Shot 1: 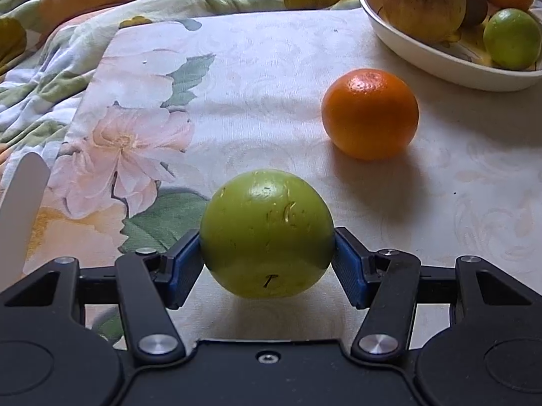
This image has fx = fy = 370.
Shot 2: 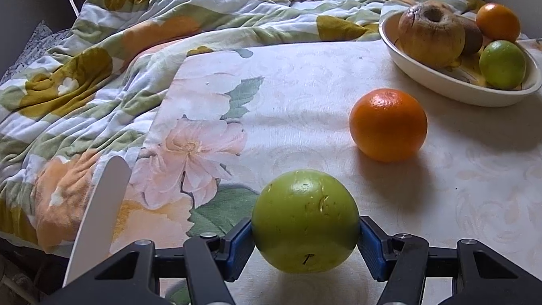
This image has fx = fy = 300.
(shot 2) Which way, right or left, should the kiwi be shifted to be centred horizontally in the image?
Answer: left
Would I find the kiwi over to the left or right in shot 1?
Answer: right
